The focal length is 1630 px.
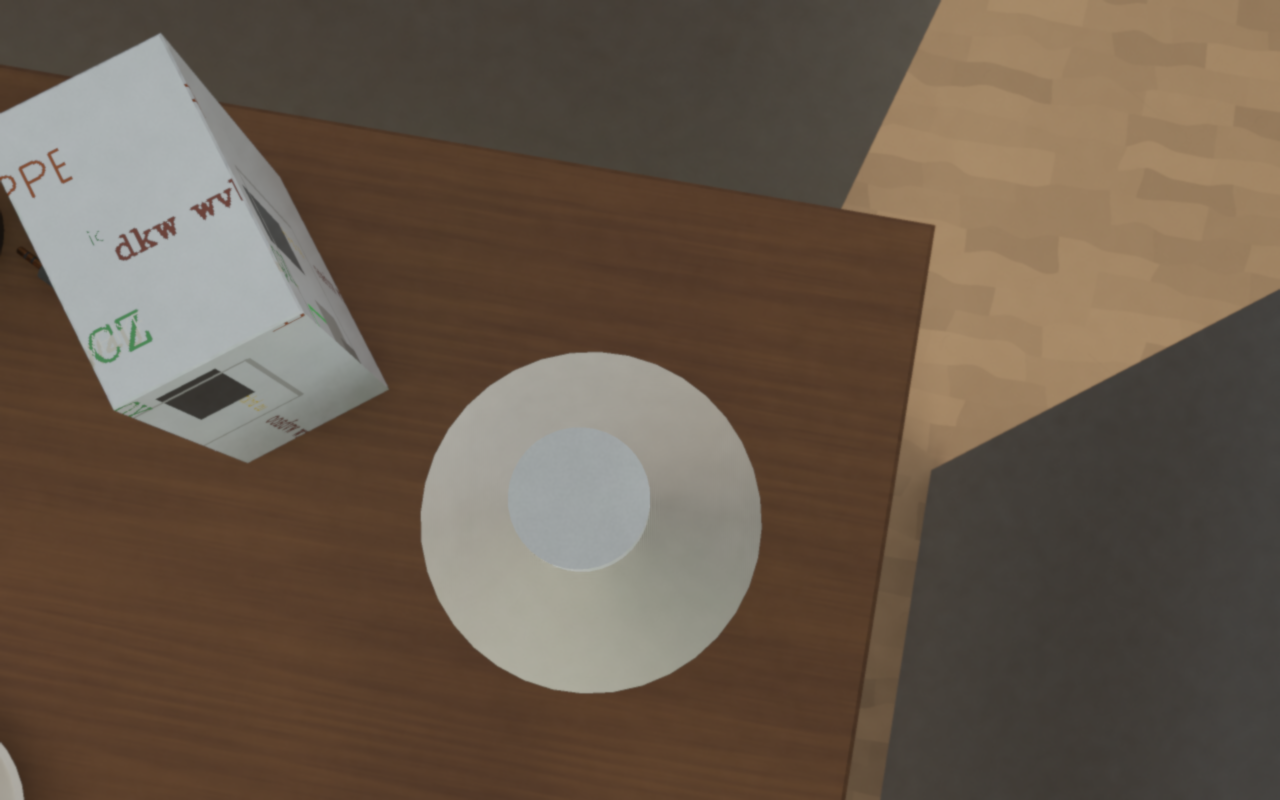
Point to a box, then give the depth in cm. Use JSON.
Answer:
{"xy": [181, 258], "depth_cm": 49.6}

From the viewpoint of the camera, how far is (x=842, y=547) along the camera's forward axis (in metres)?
0.652

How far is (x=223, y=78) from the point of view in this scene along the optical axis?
127.1 centimetres

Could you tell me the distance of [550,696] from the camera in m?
0.644

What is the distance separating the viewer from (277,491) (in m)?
0.655

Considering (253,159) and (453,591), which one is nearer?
(453,591)

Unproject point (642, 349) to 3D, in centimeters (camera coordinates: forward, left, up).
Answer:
(66.3, -0.1, 2.1)

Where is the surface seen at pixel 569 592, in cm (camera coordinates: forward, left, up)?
(37.3, 1.6, -4.4)

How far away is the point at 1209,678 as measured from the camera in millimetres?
714

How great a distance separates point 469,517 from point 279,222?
21.5 cm

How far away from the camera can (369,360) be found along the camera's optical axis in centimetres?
63.9

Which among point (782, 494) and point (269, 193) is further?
point (782, 494)

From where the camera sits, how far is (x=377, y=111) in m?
1.286

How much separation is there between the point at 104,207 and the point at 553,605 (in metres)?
0.215

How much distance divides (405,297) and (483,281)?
0.106 ft

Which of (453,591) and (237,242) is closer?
(453,591)

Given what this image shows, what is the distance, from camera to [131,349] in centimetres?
49.3

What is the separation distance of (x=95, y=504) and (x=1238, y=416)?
497 millimetres
